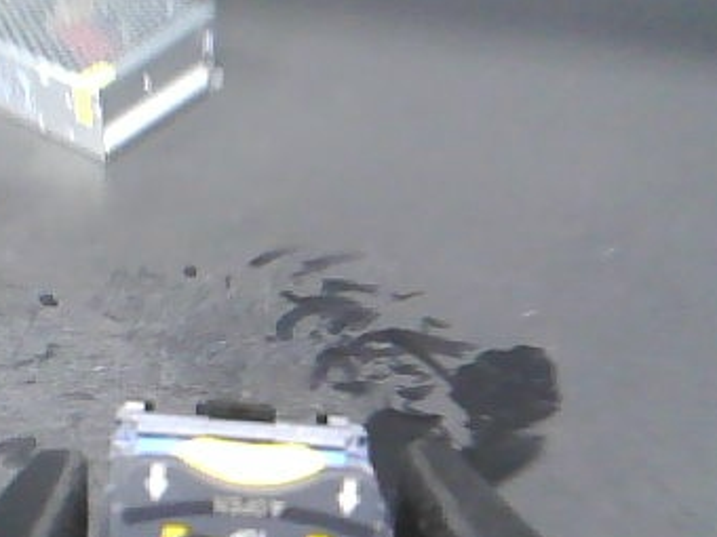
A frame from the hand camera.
Prompt: Which has the larger distance to the camera, the surface at <686, 300> or the surface at <357, 32>?
Response: The surface at <357, 32>.

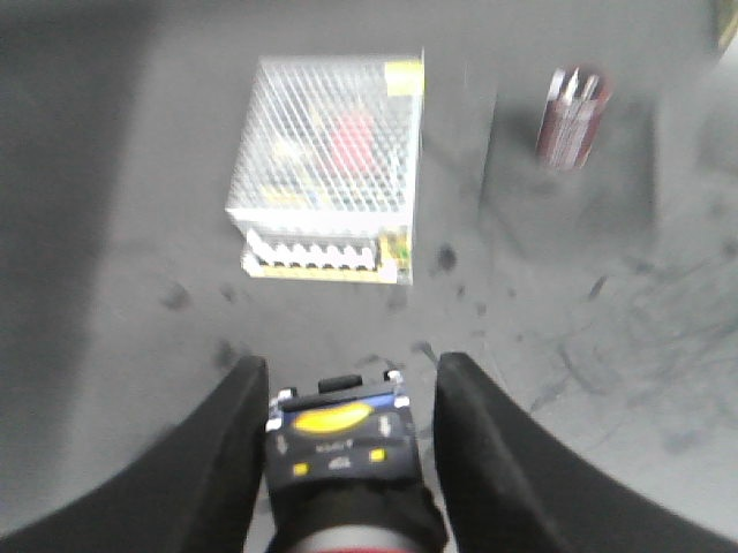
Prompt: Which has the larger distance to the camera, the surface at <24, 156> or the surface at <668, 230>?
Response: The surface at <24, 156>.

